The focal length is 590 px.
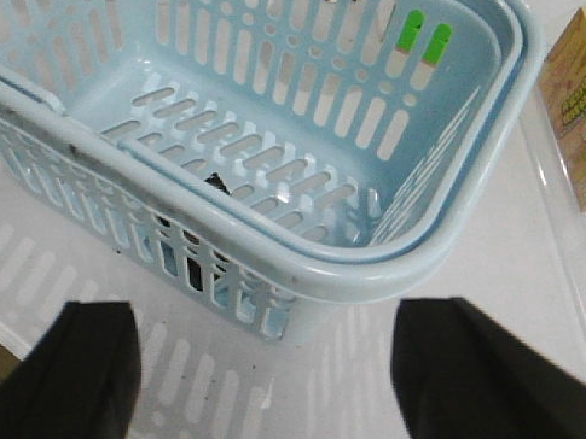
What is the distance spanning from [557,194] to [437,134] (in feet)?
0.58

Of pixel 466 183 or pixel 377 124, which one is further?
pixel 377 124

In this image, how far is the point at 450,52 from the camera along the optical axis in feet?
1.21

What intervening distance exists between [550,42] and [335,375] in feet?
1.36

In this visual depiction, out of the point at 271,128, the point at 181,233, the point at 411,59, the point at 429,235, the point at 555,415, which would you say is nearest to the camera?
the point at 555,415

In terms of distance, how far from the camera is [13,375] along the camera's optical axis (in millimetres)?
88

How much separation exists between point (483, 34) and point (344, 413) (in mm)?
246

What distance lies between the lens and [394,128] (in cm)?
45.8

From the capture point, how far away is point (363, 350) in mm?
416

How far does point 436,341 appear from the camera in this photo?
0.10m

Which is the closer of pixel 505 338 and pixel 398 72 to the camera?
pixel 505 338

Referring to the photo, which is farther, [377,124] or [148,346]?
[377,124]

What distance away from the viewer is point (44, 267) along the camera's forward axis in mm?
407

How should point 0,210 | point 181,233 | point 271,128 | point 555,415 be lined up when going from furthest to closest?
point 271,128 → point 0,210 → point 181,233 → point 555,415

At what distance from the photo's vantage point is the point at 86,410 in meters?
0.08

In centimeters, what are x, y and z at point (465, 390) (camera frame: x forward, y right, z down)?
(9.0, 2.5, 2.5)

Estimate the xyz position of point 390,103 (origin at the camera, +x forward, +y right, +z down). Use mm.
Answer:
(420, 69, -82)

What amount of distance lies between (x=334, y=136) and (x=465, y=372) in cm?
38.7

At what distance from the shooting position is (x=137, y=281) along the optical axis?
41.3cm

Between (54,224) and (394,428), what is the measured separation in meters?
0.27

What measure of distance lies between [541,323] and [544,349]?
0.062 feet

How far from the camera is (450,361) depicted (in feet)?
0.32

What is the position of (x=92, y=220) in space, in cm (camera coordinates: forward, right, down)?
(39.2, -13.4, 0.1)
